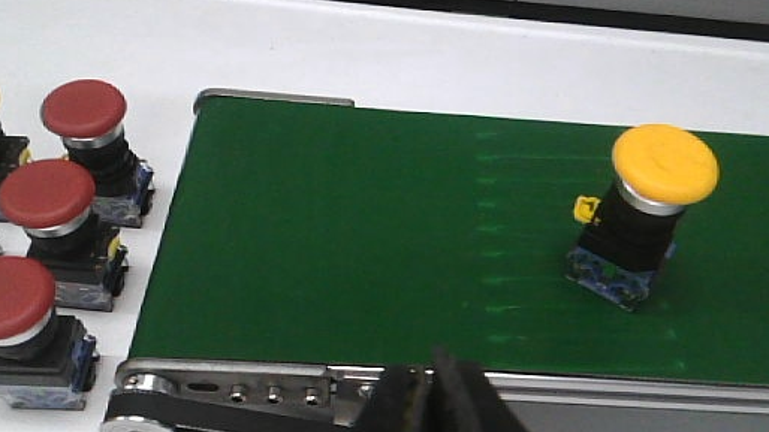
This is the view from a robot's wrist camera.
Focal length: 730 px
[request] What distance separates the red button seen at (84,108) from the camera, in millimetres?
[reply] 349 millimetres
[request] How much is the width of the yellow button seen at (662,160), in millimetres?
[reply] 37 millimetres
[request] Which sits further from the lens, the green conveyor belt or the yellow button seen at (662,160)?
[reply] the green conveyor belt
